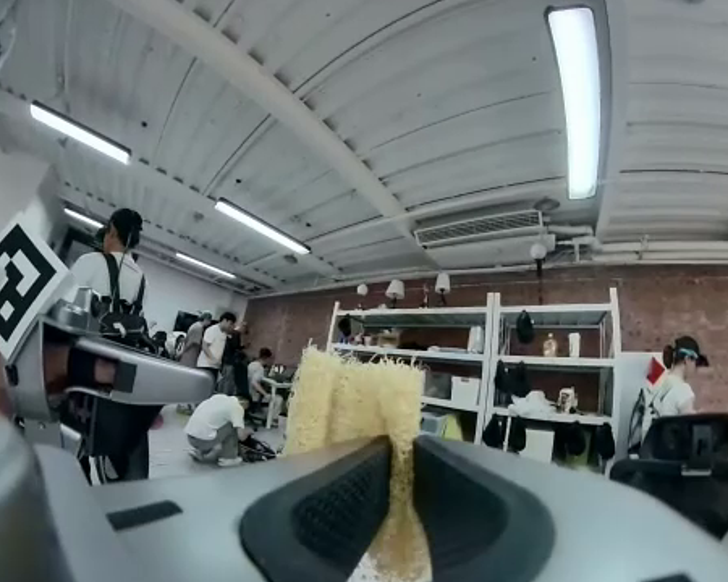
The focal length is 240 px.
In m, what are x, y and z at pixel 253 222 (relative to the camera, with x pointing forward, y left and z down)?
(2.475, 1.159, -0.721)

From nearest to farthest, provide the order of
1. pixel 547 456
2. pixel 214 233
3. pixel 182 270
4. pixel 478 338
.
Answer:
1. pixel 547 456
2. pixel 478 338
3. pixel 214 233
4. pixel 182 270

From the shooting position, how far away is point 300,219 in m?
3.06

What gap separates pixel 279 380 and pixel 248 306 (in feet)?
9.84

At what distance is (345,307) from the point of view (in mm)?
3931

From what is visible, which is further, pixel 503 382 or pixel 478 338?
pixel 478 338

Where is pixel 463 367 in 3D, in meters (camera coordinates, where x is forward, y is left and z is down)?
(2.297, -1.025, 0.796)

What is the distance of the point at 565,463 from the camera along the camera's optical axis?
3.824 feet

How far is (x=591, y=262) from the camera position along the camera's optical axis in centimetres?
175.8

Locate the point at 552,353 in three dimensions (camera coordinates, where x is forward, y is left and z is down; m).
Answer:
(1.461, -1.416, 0.452)

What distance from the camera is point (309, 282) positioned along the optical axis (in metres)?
4.81

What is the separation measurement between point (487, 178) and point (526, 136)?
50.5cm

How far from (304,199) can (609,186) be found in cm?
283.4

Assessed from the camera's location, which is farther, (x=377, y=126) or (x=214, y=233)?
(x=214, y=233)

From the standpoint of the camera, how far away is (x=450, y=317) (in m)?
2.26

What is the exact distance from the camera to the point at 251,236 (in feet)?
12.37

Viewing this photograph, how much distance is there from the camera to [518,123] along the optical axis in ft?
4.16

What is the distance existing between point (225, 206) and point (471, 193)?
91.94 inches

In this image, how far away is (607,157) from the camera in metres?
0.99

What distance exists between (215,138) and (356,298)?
2736 mm

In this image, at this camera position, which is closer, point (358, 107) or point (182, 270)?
point (358, 107)

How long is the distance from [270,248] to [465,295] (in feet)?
10.39

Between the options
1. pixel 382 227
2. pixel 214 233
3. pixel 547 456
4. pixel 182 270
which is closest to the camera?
pixel 547 456
